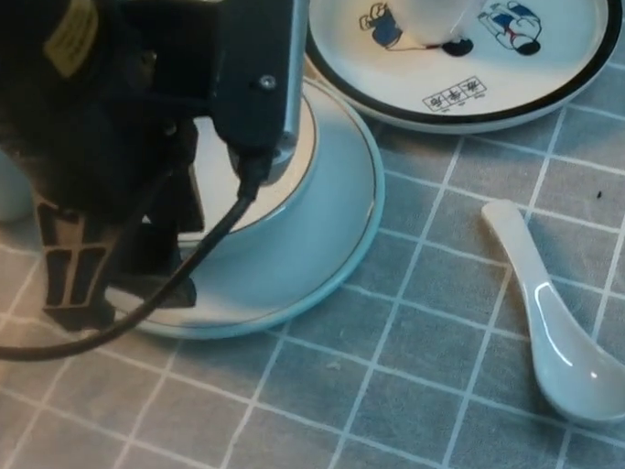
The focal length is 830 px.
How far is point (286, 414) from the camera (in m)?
0.400
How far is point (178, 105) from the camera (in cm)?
30.4
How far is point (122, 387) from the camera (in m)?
0.413
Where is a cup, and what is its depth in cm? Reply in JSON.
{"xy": [431, 14], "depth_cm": 47.2}
